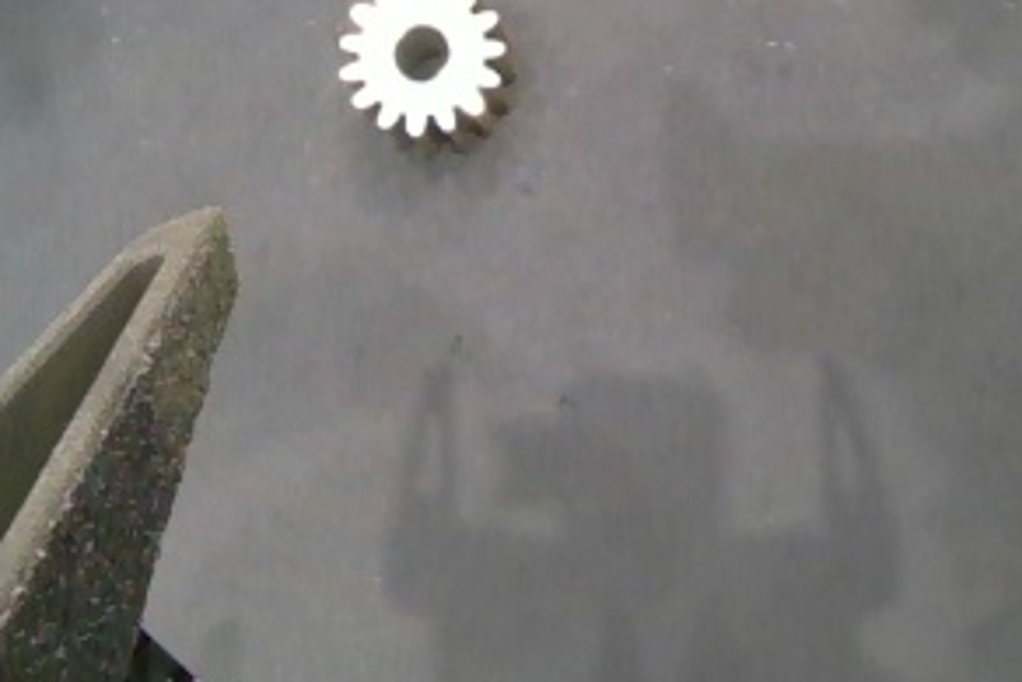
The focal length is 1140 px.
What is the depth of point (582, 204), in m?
0.308
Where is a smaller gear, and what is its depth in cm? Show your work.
Location: (421, 47)
Edge pixels: (347, 49), (497, 64)
Size in pixels = √((497 - 347)² + (64 - 49)²) = 151 px
True size ≈ 3.8 cm
Depth = focal length · true size / size in pixels = 1140 · 3.8 / 151 = 28.7 cm
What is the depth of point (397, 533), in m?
0.307
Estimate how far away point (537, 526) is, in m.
0.304
